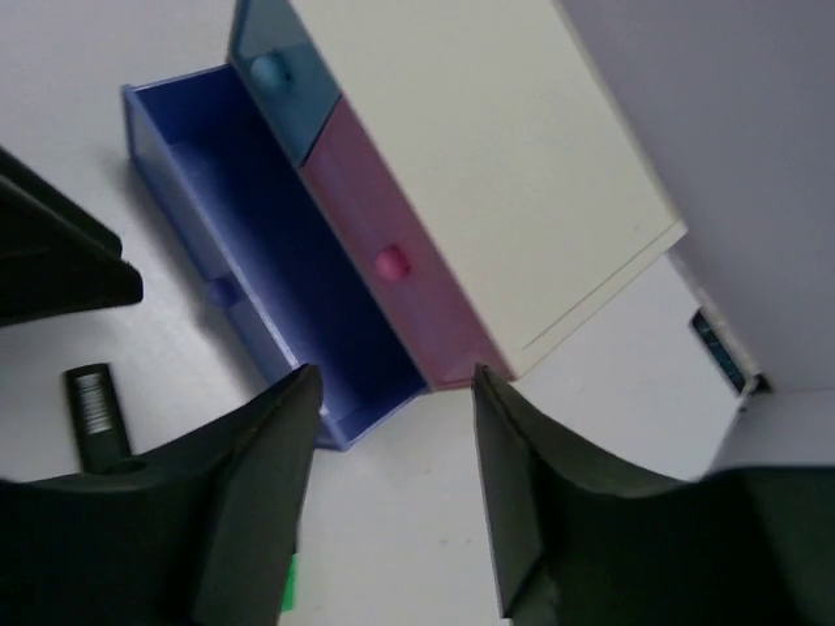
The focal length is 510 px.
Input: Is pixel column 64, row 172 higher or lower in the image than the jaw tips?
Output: higher
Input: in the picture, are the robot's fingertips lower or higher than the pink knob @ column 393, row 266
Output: lower
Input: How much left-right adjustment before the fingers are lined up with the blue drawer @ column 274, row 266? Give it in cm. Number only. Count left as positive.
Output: +9.4
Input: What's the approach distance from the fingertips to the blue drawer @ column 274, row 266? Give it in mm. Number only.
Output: 171
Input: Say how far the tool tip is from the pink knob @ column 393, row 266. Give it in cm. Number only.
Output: 11.7
